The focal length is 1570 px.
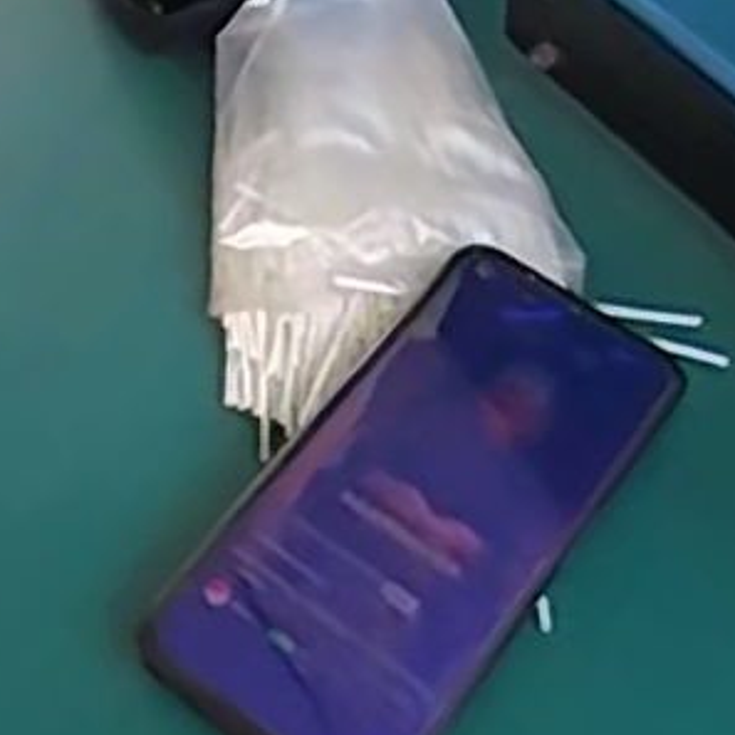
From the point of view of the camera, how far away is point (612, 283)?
1.617 ft

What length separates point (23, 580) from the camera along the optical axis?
1.463 feet

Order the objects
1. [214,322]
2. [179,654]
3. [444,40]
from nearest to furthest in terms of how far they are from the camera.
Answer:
1. [179,654]
2. [214,322]
3. [444,40]

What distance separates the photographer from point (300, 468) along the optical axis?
0.43 meters

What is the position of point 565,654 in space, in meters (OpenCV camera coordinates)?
(0.051, 0.074, 0.424)

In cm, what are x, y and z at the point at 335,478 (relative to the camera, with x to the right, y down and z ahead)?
(-0.9, 3.0, 43.0)

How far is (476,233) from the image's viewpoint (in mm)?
491

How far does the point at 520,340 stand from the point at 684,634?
0.302 feet

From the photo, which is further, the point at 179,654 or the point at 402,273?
the point at 402,273

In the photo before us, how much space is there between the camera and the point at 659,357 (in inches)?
18.26

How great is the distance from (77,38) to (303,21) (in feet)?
0.34

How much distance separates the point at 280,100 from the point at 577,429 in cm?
14.8

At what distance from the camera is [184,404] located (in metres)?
0.47

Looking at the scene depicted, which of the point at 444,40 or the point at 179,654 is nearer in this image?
the point at 179,654

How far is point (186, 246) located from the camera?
501 millimetres

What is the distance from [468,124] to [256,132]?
2.82 inches

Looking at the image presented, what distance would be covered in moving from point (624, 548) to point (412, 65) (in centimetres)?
17.8

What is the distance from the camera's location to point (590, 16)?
52.4 centimetres

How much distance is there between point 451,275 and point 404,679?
124 mm

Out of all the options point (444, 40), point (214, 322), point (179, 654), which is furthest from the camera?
point (444, 40)

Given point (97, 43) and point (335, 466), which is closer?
point (335, 466)

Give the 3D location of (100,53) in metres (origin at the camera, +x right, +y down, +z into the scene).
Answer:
(-0.098, -0.115, 0.564)

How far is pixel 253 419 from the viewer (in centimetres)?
46.5
